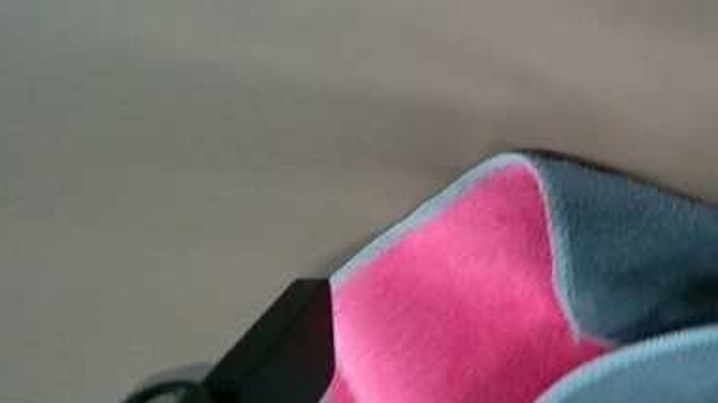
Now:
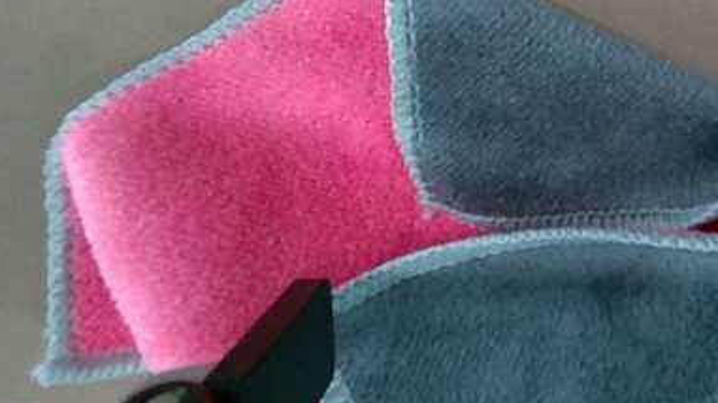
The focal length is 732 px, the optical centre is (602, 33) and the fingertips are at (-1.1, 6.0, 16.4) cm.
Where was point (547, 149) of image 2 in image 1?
[662, 290]
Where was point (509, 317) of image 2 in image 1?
out of view
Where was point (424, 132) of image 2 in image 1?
[576, 289]
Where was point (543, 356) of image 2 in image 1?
out of view
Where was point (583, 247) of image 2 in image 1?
[688, 352]
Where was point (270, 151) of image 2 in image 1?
[459, 303]
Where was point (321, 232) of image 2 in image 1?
[502, 360]
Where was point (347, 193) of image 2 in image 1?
[516, 328]
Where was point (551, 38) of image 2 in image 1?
[661, 217]
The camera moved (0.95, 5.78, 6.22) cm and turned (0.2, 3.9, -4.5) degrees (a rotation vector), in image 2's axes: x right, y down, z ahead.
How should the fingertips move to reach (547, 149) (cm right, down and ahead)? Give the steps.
In image 1: (662, 290)
Lens distortion: small
Corrected for the turn = (662, 290) rotated by (-0.2, -3.9, 4.5) degrees = (592, 294)
Parallax in y = 294 - 149 = 145 px
Pixels from centre = 294 - 33 = 261 px
Depth = (focal length * move down - pixels from centre * move ahead) / parallax = (732 * 5.78 - 261 * 6.22) / 145 = (4230.96 - 1623.42) / 145 = 2607.54 / 145 = 18.0 cm
Right of the camera = (x - centre x) * depth / focal length = (547 - 602) * 18.0 / 732 = -1.4 cm
Down from the camera = (y - centre y) * depth / focal length = (149 - 33) * 18.0 / 732 = 2.9 cm
Offset = (right, down, depth) - fingertips = (-1.4, 2.9, 18.0) - (-1.1, 6.0, 16.4) = (-0.3, -3.1, 1.6) cm
Would closing now pinch that exact spot? no
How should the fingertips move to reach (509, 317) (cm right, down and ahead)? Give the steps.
In image 1: out of view, so can't triangulate
Depth ≈ 17.0 cm
Right of the camera = (x - centre x) * depth / focal length = (509 - 602) * 17.0 / 732 = -2.2 cm
Down from the camera = (y - centre y) * depth / focal length = (317 - 33) * 17.0 / 732 = 6.6 cm
Offset = (right, down, depth) - fingertips = (-2.2, 6.6, 17.0) - (-1.1, 6.0, 16.4) = (-1.1, 0.6, 0.6) cm
Would closing now pinch that exact spot? maybe
